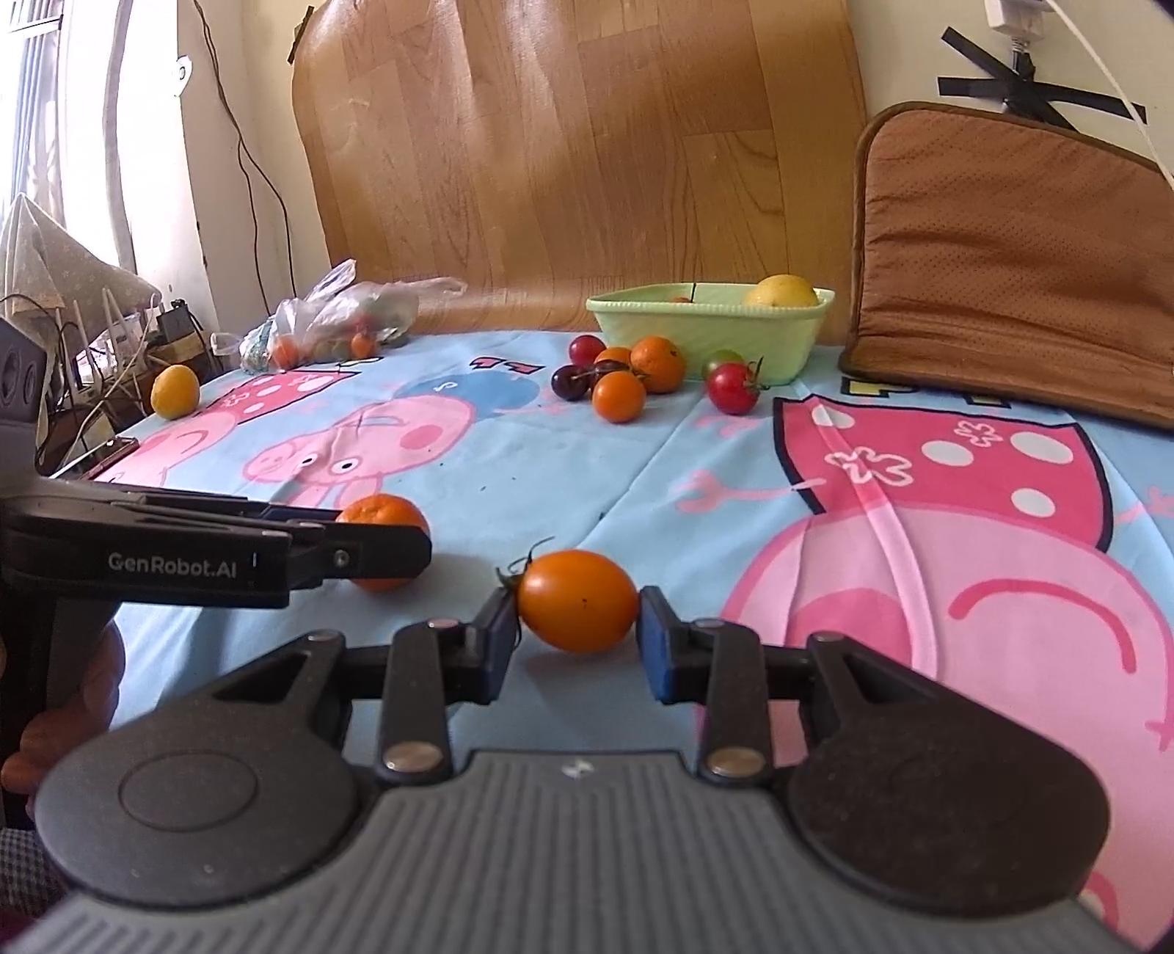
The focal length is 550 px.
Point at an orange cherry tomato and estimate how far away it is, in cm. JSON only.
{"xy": [617, 395], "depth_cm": 30.3}
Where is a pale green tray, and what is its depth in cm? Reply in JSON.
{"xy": [780, 336], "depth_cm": 31.9}
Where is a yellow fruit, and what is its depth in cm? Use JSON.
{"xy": [177, 385], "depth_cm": 49.4}
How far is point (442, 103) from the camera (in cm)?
53.7
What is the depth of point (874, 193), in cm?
37.9
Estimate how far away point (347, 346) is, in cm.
59.8
